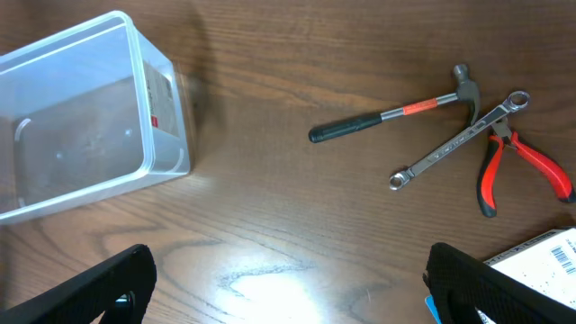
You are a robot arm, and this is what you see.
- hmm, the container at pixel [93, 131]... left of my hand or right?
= left
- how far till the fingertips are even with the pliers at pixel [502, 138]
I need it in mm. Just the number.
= 204
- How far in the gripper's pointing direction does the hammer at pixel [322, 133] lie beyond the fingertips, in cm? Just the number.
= 24.7
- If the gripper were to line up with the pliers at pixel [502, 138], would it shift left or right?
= right
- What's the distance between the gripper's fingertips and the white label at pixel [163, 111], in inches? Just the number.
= 10.9
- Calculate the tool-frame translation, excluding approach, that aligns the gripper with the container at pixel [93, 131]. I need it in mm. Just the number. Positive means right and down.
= [-278, 64]
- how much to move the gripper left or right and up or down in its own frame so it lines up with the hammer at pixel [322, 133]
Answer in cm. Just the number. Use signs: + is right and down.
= [4.1, 4.0]
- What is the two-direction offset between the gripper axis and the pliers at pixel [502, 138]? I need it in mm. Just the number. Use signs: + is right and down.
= [217, 29]
